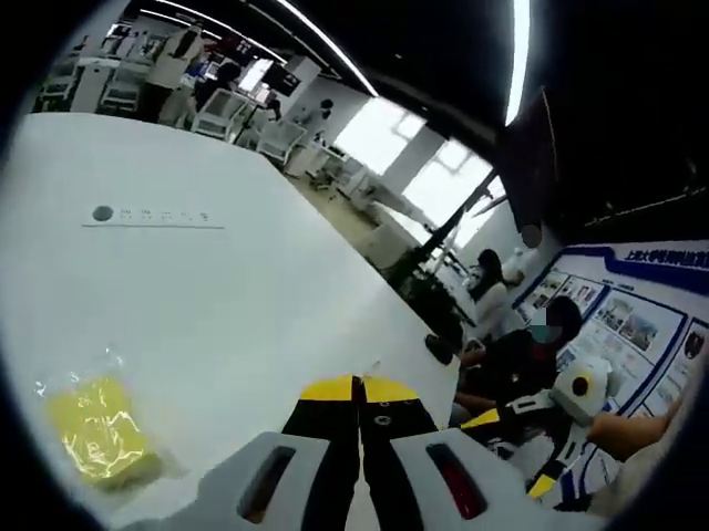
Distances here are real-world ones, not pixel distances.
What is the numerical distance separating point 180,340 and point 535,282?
4.71 m

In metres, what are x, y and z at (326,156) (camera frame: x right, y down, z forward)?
(-0.648, -2.197, 4.311)

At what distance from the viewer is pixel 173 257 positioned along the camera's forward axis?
0.874 feet

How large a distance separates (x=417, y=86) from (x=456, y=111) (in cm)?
92.7

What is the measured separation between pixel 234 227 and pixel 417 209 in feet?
14.81

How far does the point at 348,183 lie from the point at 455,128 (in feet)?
8.40

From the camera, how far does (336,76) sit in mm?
4863

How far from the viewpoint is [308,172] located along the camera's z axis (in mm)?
4312

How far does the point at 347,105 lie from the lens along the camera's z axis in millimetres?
4939

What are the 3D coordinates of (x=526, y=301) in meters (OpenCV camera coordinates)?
(2.878, 0.602, 3.241)

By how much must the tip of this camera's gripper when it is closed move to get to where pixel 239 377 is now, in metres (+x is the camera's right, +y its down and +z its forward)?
(-0.133, 0.077, 0.097)

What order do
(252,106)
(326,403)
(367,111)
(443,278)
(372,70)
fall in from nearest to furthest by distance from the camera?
1. (326,403)
2. (443,278)
3. (252,106)
4. (372,70)
5. (367,111)

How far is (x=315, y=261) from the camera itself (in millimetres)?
549

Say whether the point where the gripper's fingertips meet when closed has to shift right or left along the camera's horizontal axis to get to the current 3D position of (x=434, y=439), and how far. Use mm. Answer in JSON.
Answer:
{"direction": "right", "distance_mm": 24}

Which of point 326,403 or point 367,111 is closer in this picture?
point 326,403

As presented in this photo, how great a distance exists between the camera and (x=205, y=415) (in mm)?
158

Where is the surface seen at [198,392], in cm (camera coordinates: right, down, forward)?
(-16.3, 12.8, 17.2)

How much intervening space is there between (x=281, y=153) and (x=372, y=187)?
2468 mm

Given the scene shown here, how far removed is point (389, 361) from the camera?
1.416 feet

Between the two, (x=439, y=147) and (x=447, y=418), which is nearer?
(x=447, y=418)

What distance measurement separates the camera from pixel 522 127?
1.695 feet

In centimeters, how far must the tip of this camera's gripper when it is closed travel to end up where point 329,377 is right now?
22.2

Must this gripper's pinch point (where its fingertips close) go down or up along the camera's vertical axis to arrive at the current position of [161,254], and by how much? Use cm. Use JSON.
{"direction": "up", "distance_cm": 6.7}

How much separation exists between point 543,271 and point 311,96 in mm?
6999

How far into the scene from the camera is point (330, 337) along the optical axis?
38.1 cm

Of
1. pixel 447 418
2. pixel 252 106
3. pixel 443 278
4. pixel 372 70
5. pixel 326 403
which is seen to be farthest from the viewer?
pixel 372 70

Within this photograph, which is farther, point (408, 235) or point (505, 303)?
point (408, 235)
